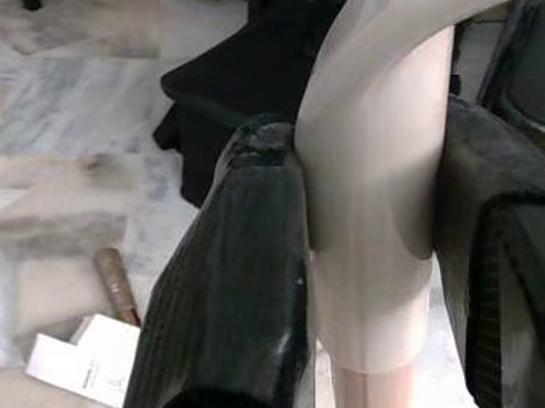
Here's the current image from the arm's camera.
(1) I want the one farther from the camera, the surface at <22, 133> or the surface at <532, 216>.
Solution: The surface at <22, 133>
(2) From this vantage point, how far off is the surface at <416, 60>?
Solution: 7.0 centimeters
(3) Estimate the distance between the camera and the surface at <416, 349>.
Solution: 11.7 centimeters
